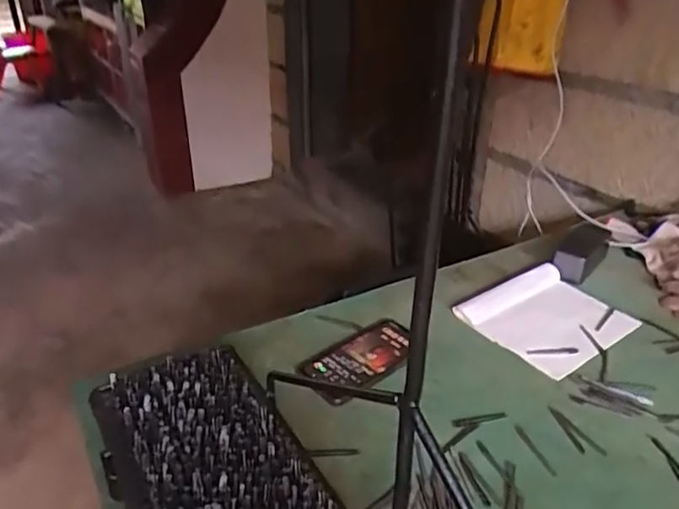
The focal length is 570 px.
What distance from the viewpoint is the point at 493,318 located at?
787 mm

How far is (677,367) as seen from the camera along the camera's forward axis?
2.313 feet

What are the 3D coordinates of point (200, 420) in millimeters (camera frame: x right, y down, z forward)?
(-122, 146, 510)

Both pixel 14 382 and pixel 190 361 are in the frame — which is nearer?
pixel 190 361

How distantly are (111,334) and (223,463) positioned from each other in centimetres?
148.5

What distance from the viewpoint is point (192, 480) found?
45.0 cm

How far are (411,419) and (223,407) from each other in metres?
0.249

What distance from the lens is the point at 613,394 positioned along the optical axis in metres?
0.661

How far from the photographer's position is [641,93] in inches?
45.18

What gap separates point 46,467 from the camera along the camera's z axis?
1373 mm

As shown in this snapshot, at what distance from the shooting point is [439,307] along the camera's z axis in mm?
787

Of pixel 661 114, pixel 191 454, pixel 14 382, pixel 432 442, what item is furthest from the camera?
pixel 14 382

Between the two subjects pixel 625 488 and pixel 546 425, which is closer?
pixel 625 488

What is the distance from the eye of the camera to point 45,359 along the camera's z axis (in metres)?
1.819

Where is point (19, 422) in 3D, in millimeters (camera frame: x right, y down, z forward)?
(-848, 447, 1564)

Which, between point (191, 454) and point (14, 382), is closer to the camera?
point (191, 454)

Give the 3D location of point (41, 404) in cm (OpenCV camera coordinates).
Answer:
(-81.7, 41.4, 161.6)

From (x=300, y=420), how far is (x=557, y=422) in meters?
0.285

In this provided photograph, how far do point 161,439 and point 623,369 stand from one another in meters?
0.550

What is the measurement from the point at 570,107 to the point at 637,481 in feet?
2.857

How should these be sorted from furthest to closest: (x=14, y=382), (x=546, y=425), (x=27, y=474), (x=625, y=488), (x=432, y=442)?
(x=14, y=382), (x=27, y=474), (x=546, y=425), (x=625, y=488), (x=432, y=442)

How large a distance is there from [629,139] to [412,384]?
100.5 centimetres

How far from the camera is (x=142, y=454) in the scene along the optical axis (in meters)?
0.481
